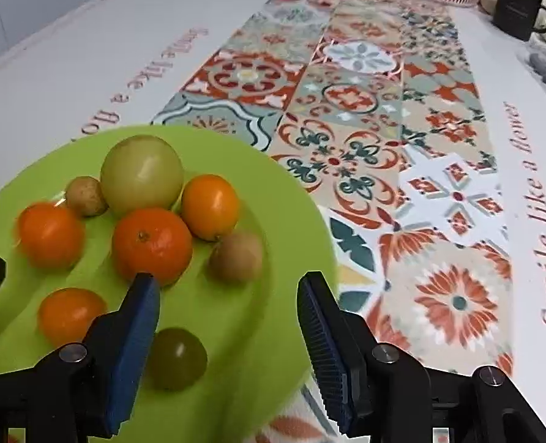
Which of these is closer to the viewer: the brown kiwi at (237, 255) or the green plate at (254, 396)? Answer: The green plate, I think.
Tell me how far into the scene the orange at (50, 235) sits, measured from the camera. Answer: The depth is 17.3 cm.
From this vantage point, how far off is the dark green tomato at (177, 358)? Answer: The camera is 15.2 cm from the dark green tomato at (177, 358).
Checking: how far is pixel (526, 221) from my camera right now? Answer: Pixel (526, 221) sits about 25.1 cm away.
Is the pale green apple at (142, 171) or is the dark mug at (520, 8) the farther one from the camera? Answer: Looks like the dark mug.
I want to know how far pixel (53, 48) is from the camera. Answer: It's 38.3 cm away.
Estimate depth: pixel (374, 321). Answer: It's 19.9 cm away.
